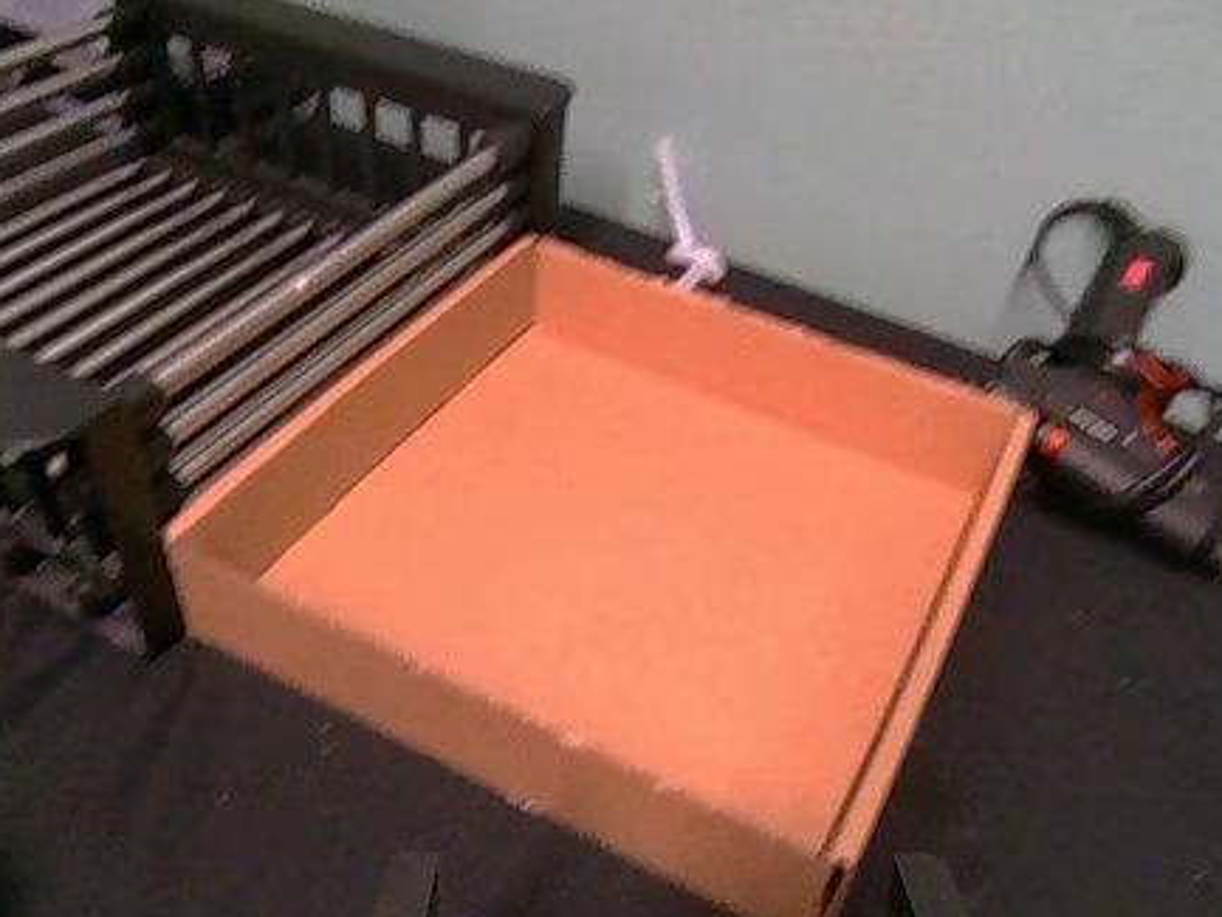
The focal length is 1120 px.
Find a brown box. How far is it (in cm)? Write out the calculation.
Position in the image: (630, 545)
Edges: (334, 389), (930, 687)
Apparent size = sqrt((930 - 334)^2 + (687 - 389)^2) = 666 px
True size: about 19.9 cm
Distance from the camera = focal length * true size / apparent size = 1120 * 19.9 / 666 = 33.5 cm
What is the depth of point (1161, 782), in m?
0.315
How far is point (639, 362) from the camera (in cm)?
43.5
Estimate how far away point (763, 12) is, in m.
0.443
